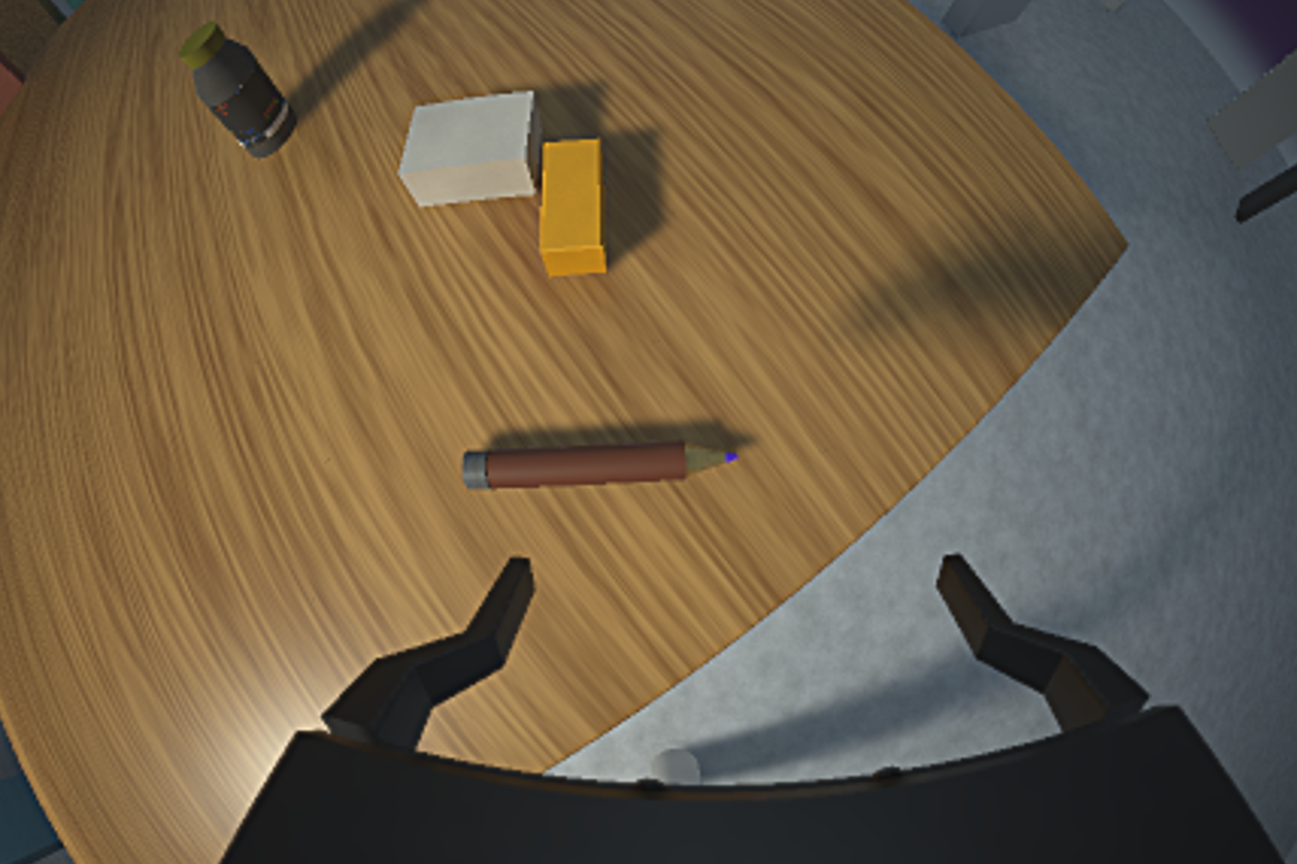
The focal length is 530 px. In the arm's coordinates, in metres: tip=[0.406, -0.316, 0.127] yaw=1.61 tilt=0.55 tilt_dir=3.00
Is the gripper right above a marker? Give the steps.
Marker: at (589, 465)
Where the gripper would land: (694, 547)
Gap right in the picture ≈ -0.048 m
Gap up in the picture ≈ 0.037 m
Picture right, in the arm's axes = (cos(yaw), sin(yaw)) = (cos(1.61), sin(1.61)) = (-0.039, 0.999)
Picture up, in the arm's axes = (-sin(yaw), cos(yaw)) = (-0.999, -0.039)
Move = gap right · picture right + gap up · picture up = -0.048 · (-0.039, 0.999) + 0.037 · (-0.999, -0.039) = (-0.035, -0.049) m
Target = tip + move = (0.406, -0.316) + (-0.035, -0.049) = (0.371, -0.365) m
Length of the move = √((-0.035)² + (-0.049)²) = 0.060 m
Lined up (within 0.02 m)? 0.060 ≥ 0.02, so no
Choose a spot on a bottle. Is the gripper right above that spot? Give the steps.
Bottle: at (237, 92)
Where the gripper would land: (694, 547)
Gap right in the picture ≈ -0.293 m
Gap up in the picture ≈ 0.247 m
Picture right, in the arm's axes = (cos(yaw), sin(yaw)) = (cos(1.61), sin(1.61)) = (-0.039, 0.999)
Picture up, in the arm's axes = (-sin(yaw), cos(yaw)) = (-0.999, -0.039)
Move = gap right · picture right + gap up · picture up = -0.293 · (-0.039, 0.999) + 0.247 · (-0.999, -0.039) = (-0.235, -0.302) m
Target = tip + move = (0.406, -0.316) + (-0.235, -0.302) = (0.171, -0.618) m
Length of the move = √((-0.235)² + (-0.302)²) = 0.383 m
Lined up (within 0.02 m)? 0.383 ≥ 0.02, so no
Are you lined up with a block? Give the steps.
Block: at (574, 207)
Where the gripper would land: (694, 547)
Gap right in the picture ≈ -0.062 m
Gap up in the picture ≈ 0.158 m
Picture right, in the arm's axes = (cos(yaw), sin(yaw)) = (cos(1.61), sin(1.61)) = (-0.039, 0.999)
Picture up, in the arm's axes = (-sin(yaw), cos(yaw)) = (-0.999, -0.039)
Move = gap right · picture right + gap up · picture up = -0.062 · (-0.039, 0.999) + 0.158 · (-0.999, -0.039) = (-0.155, -0.068) m
Target = tip + move = (0.406, -0.316) + (-0.155, -0.068) = (0.251, -0.384) m
Length of the move = √((-0.155)² + (-0.068)²) = 0.169 m
Lined up (within 0.02 m)? 0.169 ≥ 0.02, so no
